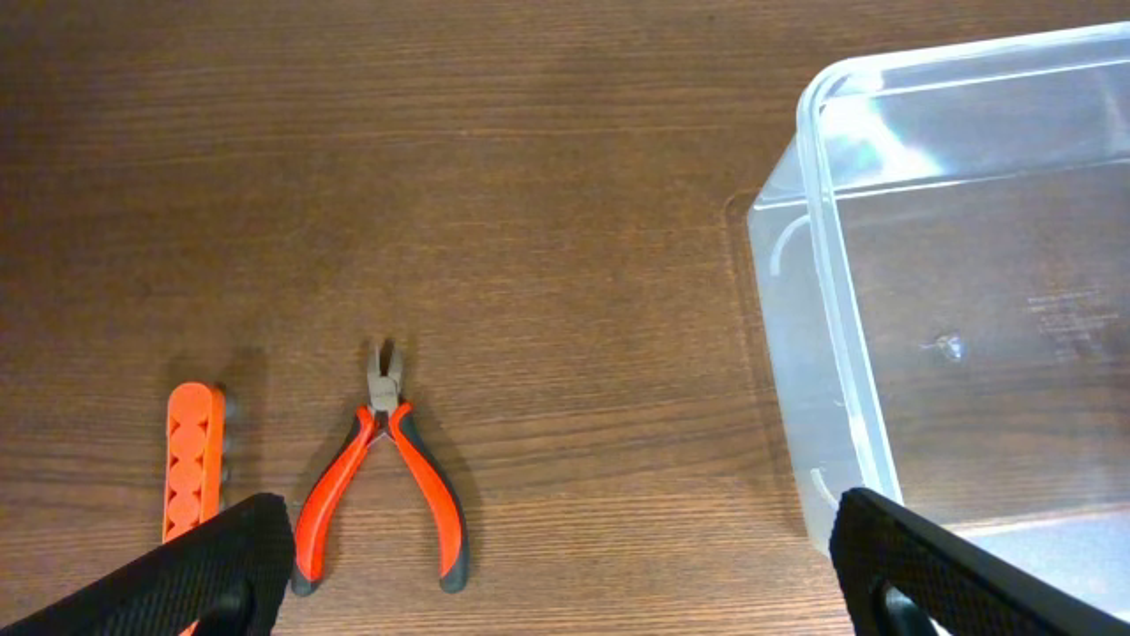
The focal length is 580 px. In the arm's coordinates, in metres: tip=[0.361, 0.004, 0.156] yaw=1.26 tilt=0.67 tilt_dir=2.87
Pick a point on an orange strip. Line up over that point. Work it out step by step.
Orange strip: at (191, 467)
Going straight down, the gripper lands at: (574, 473)
Offset right in the image ≈ -0.161 m
Offset up in the image ≈ 0.001 m
Image right, in the arm's axes = (cos(yaw), sin(yaw)) = (cos(1.26), sin(1.26)) = (0.306, 0.952)
Image up, in the arm's axes = (-sin(yaw), cos(yaw)) = (-0.952, 0.306)
Move = offset right · image right + offset up · image up = -0.161 · (0.306, 0.952) + 0.001 · (-0.952, 0.306) = (-0.050, -0.153) m
New position = tip + move = (0.361, 0.004) + (-0.050, -0.153) = (0.311, -0.149) m
Length of the move = √((-0.050)² + (-0.153)²) = 0.161 m
Lined up to begin with (within 0.02 m)? 0.161 ≥ 0.02, so no
